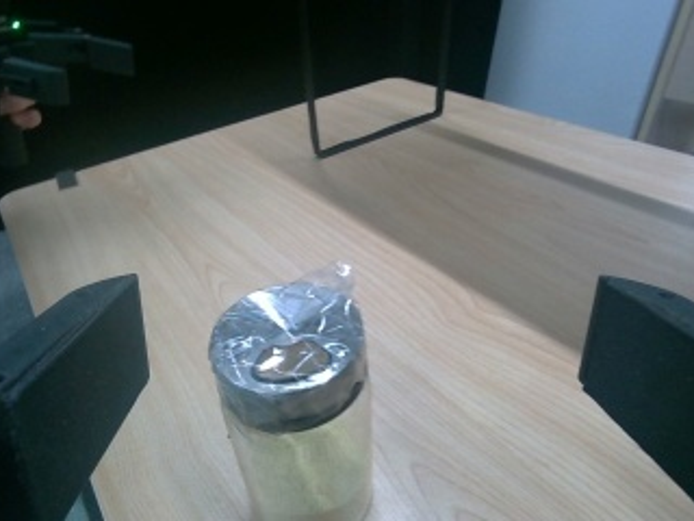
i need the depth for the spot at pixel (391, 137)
Estimated at 26.6 in.
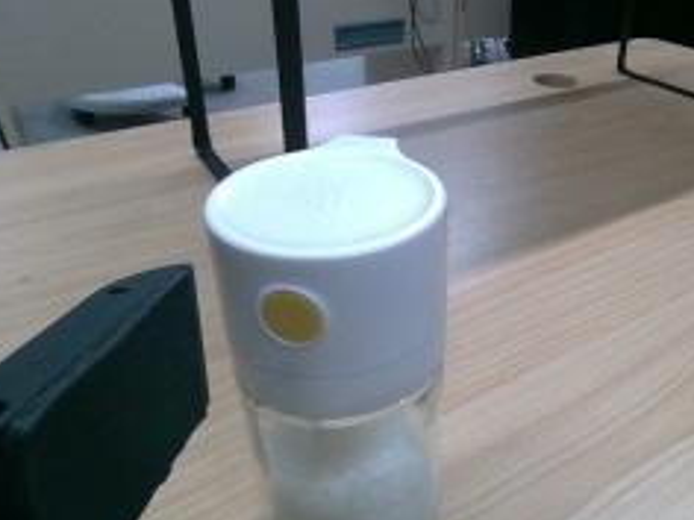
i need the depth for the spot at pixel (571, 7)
Estimated at 62.7 in.
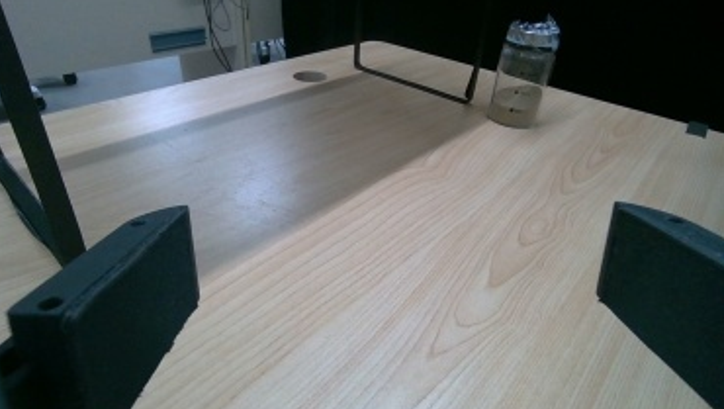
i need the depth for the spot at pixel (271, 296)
Estimated at 11.6 in.
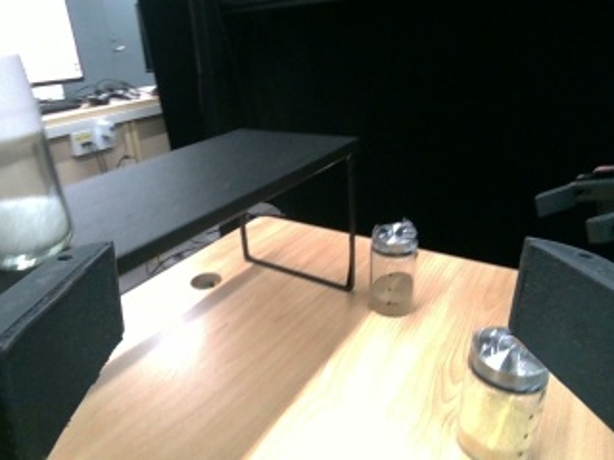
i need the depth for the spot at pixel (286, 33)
Estimated at 54.3 in.
